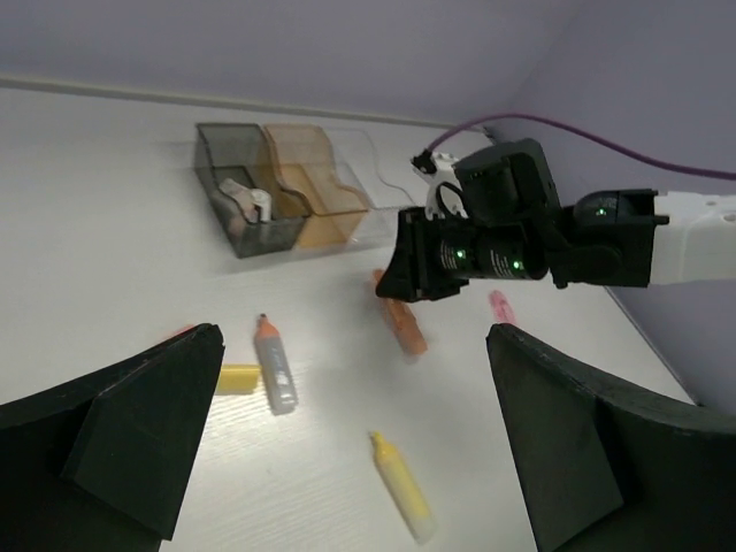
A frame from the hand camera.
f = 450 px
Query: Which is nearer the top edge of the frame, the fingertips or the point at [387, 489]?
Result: the fingertips
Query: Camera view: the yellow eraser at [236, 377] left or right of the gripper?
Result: left
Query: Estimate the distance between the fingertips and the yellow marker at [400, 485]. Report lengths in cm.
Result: 32.1 cm
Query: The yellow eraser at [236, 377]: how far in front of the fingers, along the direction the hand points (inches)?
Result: 4.2 in
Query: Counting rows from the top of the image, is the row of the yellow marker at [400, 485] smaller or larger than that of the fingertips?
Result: larger
